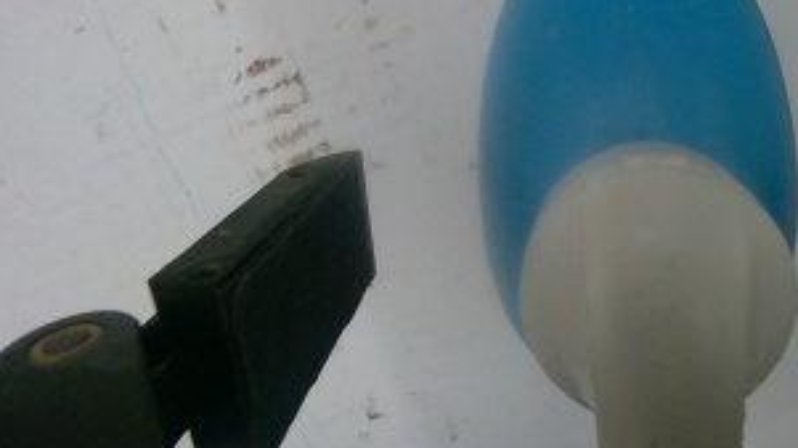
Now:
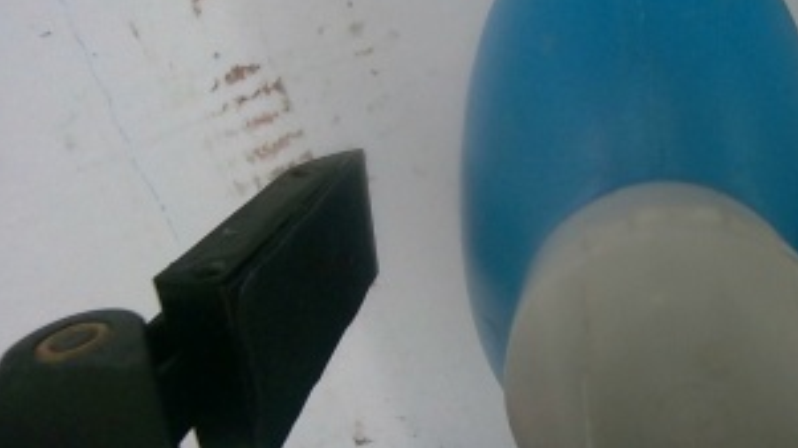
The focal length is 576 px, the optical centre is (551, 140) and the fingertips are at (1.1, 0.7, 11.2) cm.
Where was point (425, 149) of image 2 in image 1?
[435, 138]
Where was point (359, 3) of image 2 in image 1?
[373, 0]
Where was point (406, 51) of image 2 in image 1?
[418, 45]
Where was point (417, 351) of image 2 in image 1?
[427, 329]
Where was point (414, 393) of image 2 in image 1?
[424, 371]
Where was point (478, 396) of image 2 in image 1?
[486, 373]
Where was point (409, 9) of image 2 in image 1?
[421, 5]
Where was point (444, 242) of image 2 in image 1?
[453, 225]
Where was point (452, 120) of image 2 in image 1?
[460, 110]
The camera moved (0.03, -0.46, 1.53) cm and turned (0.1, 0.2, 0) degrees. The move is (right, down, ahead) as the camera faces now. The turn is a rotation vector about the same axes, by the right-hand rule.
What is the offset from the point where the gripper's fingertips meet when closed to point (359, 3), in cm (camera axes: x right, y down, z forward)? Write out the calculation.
In image 1: (373, 0)
Lens distortion: small
With the camera's turn undone = (373, 0) rotated by (-0.1, -0.2, 0) degrees = (371, 1)
Parallax in x = 371 - 359 = 12 px
Pixels from centre = 371 - 551 = -180 px
Depth = (focal length · move right - pixels from centre · move ahead) / parallax = (576 · 0.03 - (-180) · 1.53) / 12 = (17.28 - (-275.4)) / 12 = 292.68 / 12 = 24.4 cm
Right of the camera = (x - centre x) · depth / focal length = (359 - 551) · 24.4 / 576 = -8.1 cm
Down from the camera = (y - centre y) · depth / focal length = (3 - 140) · 24.4 / 576 = -5.8 cm
From the fingertips = (right, down, depth) - fingertips = (-8.1, -5.8, 24.4) - (1.1, 0.7, 11.2) = (-9.2, -6.5, 13.2) cm
Would closing now pinch that exact spot? no
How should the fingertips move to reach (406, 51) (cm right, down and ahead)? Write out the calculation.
In image 1: (418, 45)
Lens distortion: small, but there's too little parallax to triangulate reliably
Depth ≈ 24.4 cm
Right of the camera = (x - centre x) · depth / focal length = (406 - 551) · 24.4 / 576 = -6.1 cm
Down from the camera = (y - centre y) · depth / focal length = (51 - 140) · 24.4 / 576 = -3.8 cm
From the fingertips = (right, down, depth) - fingertips = (-6.1, -3.8, 24.4) - (1.1, 0.7, 11.2) = (-7.2, -4.5, 13.2) cm
Would closing now pinch that exact spot? no
